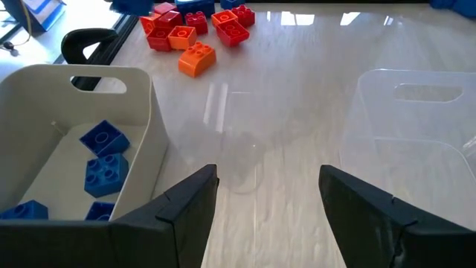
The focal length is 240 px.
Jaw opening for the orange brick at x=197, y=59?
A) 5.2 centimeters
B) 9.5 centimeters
A) 5.2 centimeters
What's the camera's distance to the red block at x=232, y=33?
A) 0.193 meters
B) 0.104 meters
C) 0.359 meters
C) 0.359 meters
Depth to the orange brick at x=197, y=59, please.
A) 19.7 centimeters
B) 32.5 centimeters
B) 32.5 centimeters
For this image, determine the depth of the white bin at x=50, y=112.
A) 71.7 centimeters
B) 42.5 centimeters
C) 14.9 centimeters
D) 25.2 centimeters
D) 25.2 centimeters
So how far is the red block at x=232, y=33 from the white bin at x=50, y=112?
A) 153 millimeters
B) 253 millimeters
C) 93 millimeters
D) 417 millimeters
B) 253 millimeters
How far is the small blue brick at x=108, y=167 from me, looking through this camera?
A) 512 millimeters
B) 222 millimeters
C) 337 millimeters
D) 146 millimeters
B) 222 millimeters
